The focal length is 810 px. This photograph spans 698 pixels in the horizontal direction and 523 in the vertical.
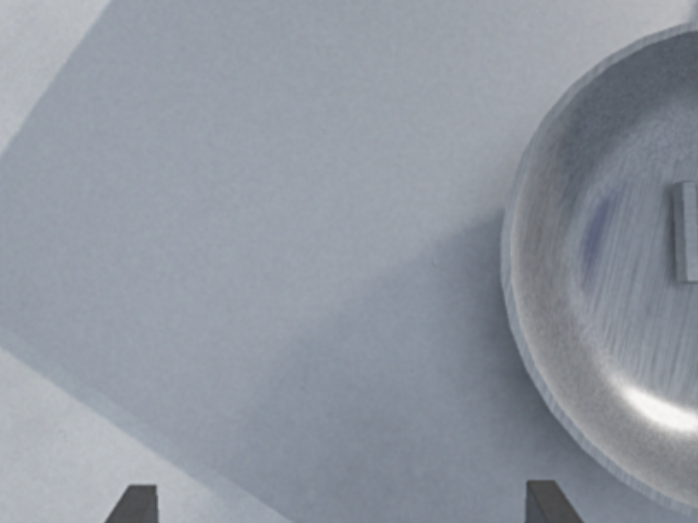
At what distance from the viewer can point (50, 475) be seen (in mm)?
284

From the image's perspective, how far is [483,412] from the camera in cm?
28.1

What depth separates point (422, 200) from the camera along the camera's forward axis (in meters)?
0.293

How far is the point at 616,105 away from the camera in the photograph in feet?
0.889

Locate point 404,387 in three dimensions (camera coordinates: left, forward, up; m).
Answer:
(-0.020, 0.283, -0.044)

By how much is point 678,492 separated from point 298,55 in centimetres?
19.7

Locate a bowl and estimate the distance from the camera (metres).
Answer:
(614, 272), 0.283 metres

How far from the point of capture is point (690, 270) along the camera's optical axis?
0.902 feet

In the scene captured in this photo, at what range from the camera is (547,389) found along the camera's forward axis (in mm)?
236

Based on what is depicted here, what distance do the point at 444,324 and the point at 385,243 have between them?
0.117ft

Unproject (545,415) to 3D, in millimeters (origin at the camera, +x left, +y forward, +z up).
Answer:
(-68, 280, -53)

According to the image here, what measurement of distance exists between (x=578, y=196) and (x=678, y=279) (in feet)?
0.144

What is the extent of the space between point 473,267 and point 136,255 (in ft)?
0.401

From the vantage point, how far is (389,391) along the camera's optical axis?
283 millimetres

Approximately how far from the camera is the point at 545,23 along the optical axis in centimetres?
30.2
